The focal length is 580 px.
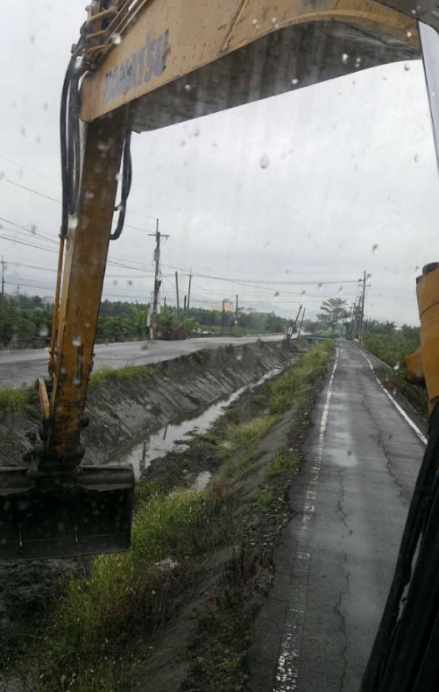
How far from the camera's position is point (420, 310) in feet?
5.50

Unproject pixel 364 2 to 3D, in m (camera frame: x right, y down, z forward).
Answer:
(0.44, -1.04, 1.74)

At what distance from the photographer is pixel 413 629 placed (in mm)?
1597

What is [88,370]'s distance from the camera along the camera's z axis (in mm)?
4031

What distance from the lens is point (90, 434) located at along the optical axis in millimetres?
12094

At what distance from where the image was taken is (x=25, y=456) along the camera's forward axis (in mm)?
4289

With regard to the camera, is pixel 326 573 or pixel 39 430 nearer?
pixel 39 430

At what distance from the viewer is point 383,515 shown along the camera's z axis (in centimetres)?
670

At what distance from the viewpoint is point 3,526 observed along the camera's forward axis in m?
4.21

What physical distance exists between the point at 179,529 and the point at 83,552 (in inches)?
89.4

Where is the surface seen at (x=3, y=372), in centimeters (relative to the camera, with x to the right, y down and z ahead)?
(-542, 67, 1442)

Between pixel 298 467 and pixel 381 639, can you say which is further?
pixel 298 467

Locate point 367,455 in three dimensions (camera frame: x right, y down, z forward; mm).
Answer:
(2647, 1950, 10297)

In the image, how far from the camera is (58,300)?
4160mm

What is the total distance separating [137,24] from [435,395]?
8.91 ft

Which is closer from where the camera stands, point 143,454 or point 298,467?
point 298,467

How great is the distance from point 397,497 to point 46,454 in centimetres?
508

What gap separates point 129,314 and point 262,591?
1454 inches

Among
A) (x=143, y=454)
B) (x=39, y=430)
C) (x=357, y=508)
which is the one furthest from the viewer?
(x=143, y=454)

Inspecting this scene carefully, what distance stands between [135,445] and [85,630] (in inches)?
345

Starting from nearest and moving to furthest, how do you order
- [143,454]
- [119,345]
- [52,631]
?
1. [52,631]
2. [143,454]
3. [119,345]

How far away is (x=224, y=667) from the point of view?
3.39m

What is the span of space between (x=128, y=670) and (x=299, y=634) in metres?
1.18
